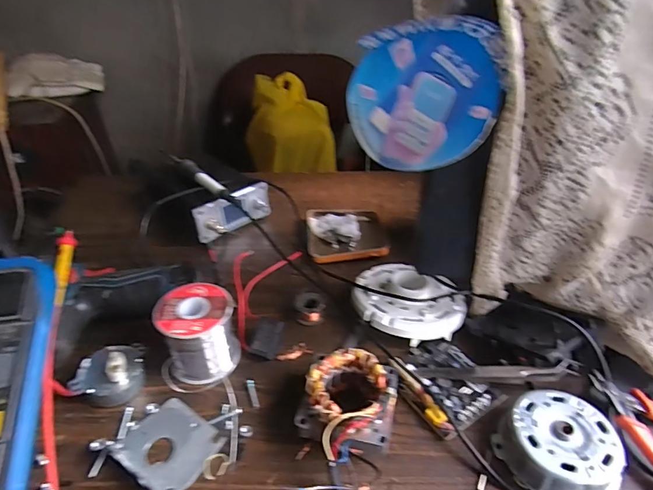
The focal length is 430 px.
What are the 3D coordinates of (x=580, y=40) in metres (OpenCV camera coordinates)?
(0.155, -0.125, 0.264)

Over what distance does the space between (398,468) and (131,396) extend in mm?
233

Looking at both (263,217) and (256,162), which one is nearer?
(263,217)

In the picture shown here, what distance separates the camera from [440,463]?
336 millimetres

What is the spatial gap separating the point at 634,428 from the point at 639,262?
13.6cm

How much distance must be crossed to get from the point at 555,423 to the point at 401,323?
14.7 centimetres

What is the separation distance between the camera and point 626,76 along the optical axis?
0.903ft

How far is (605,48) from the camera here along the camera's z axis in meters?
0.263

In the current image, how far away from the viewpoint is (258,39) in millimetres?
1274

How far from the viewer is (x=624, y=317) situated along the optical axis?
38.1 centimetres

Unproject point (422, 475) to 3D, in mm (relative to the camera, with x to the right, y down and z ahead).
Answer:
(73, 176, 329)

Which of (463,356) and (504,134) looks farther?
(463,356)

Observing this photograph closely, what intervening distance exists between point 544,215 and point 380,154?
0.452 ft

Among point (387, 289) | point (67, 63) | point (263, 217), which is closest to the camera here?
point (387, 289)

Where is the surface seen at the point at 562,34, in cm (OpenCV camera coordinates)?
(14.5, -12.9, 26.6)

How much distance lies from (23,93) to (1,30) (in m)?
0.243

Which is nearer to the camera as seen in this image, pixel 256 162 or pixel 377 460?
pixel 377 460

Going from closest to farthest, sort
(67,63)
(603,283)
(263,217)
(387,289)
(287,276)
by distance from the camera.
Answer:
(603,283) → (387,289) → (287,276) → (263,217) → (67,63)

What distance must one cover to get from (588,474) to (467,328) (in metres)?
0.156

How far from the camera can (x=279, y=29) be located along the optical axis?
1.279m

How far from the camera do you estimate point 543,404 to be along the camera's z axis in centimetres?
34.7

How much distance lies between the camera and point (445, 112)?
0.972ft

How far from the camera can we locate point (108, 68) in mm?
1320
